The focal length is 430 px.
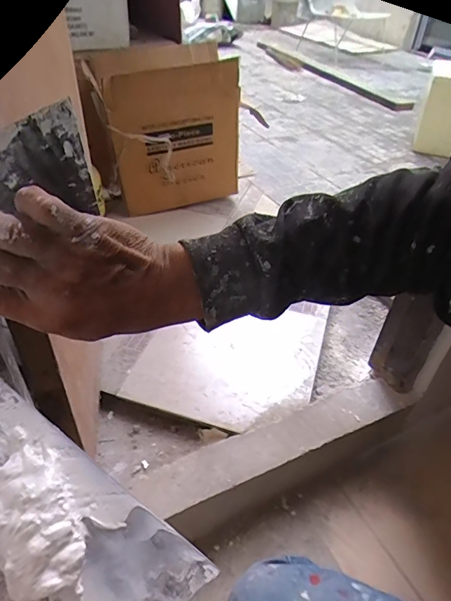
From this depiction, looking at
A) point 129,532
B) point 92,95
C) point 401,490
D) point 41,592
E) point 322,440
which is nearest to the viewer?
point 41,592

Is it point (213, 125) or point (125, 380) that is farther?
point (213, 125)

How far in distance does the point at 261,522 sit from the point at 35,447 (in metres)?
0.749

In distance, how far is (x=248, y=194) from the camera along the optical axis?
174.8 centimetres

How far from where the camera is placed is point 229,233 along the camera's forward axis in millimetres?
300

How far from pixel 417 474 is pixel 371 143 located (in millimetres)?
1696

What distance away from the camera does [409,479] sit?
951 mm

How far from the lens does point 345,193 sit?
1.041 feet

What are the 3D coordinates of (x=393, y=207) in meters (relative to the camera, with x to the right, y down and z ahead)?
(0.120, -0.066, 0.303)

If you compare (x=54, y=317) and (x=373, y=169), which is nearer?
(x=54, y=317)

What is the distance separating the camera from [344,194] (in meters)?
0.317

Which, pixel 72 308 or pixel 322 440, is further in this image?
pixel 322 440

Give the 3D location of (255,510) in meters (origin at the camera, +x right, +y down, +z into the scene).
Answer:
(0.062, 0.425, 0.862)

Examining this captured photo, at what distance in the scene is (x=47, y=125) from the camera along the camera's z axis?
0.933ft

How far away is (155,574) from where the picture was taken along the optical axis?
0.196 meters

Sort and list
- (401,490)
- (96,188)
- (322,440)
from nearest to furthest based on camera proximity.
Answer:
(322,440), (401,490), (96,188)

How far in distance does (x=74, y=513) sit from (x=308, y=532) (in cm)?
76.6

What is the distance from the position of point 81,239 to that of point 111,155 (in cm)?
134.0

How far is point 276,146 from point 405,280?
6.476ft

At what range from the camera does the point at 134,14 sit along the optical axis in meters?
1.482

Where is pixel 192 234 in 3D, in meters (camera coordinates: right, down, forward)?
(-0.123, -0.245, 1.577)

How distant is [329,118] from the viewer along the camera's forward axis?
2.501 metres

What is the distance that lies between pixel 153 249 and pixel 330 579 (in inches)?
21.32
